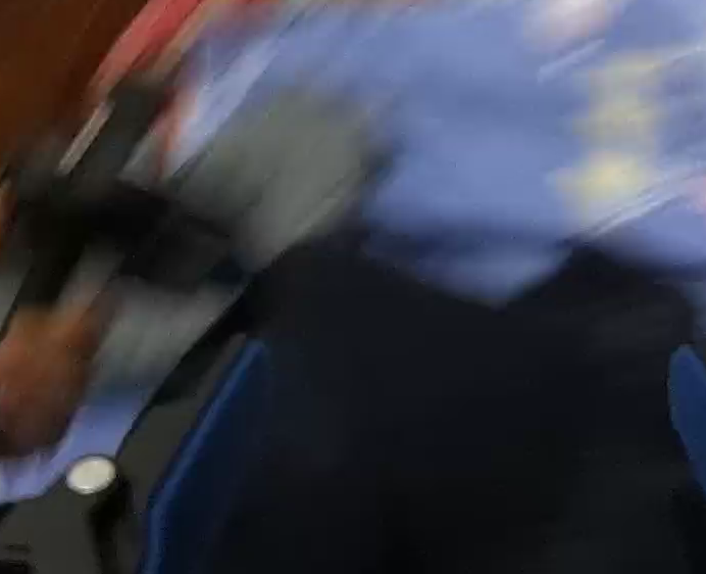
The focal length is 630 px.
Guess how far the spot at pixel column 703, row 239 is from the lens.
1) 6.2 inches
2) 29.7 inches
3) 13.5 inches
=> 3
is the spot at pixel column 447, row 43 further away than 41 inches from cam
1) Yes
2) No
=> 2
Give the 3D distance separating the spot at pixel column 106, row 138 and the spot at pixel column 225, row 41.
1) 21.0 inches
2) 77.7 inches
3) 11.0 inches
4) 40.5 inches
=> 1
